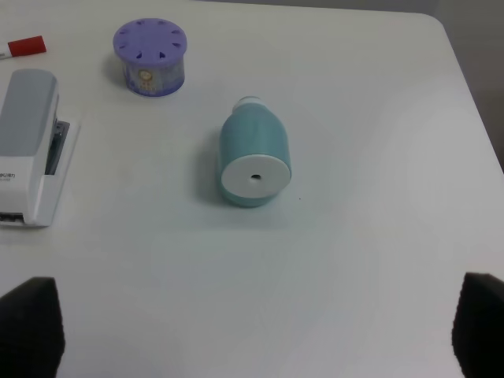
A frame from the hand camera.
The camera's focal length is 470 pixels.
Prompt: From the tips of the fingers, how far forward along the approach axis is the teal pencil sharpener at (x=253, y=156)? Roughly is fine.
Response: around 10 inches

